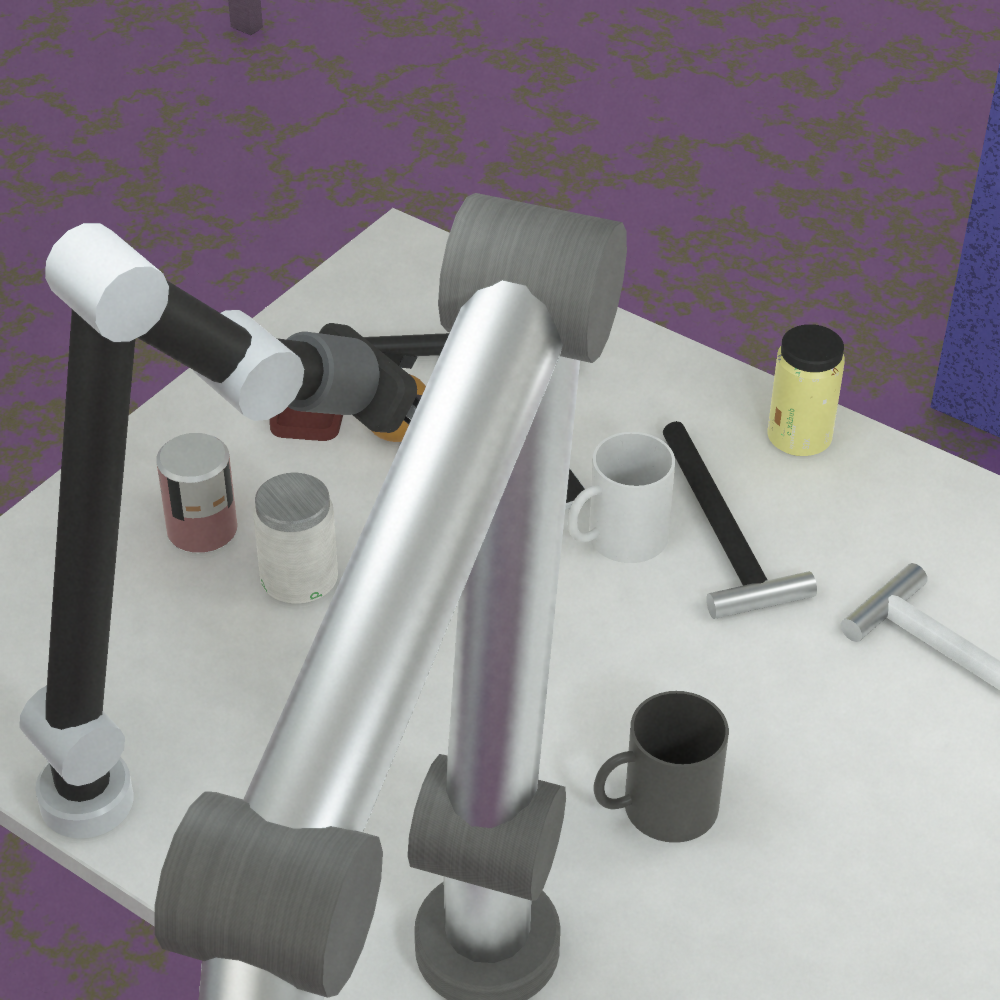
distance from the can at (197, 492) to the point at (254, 965) is roughly 1.0 meters
Between the point at (67, 281) and the mug at (628, 509), the object deeper in the scene is the mug at (628, 509).
The actual distance between the jar at (295, 538) and the mug at (628, 509) is close to 0.3 meters.
The can at (197, 492) lies at roughly 2.1 meters from the camera.
From the point at (853, 381) to the point at (718, 932) it is 2.1 meters.
From the viewpoint of this photo, the jar at (295, 538) is 2.0 meters away.
Relative to the camera, the point at (853, 381) sits at a depth of 3.8 meters.
From where the picture was taken, the point at (926, 633) is about 2.1 meters away.
